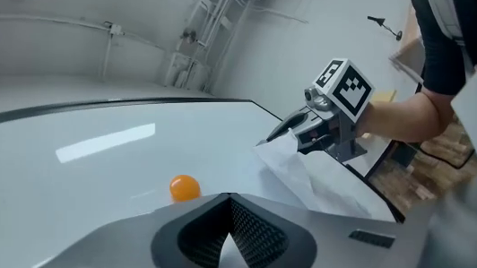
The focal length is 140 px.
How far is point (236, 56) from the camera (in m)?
2.201
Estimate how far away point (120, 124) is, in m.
0.153
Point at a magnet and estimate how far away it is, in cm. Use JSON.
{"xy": [185, 187], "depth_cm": 11.4}
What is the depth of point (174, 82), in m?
1.829
